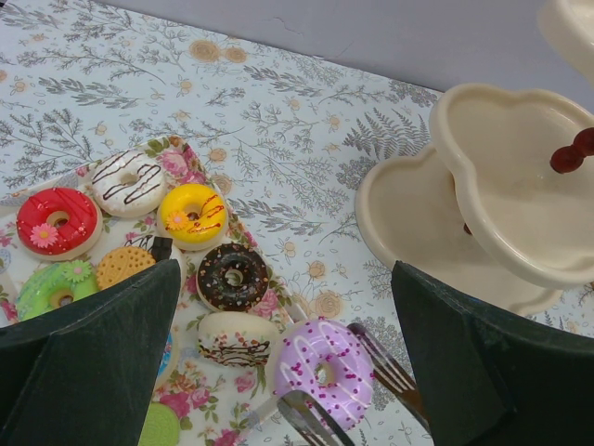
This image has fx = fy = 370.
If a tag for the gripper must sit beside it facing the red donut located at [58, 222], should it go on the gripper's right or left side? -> Left.
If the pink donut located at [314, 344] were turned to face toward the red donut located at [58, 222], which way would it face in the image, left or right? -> Left.
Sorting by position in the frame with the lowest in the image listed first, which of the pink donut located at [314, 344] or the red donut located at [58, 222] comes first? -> The pink donut.
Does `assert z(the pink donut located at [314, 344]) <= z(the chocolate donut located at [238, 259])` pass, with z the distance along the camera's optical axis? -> Yes.
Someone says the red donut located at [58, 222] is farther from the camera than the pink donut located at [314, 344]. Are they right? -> Yes.
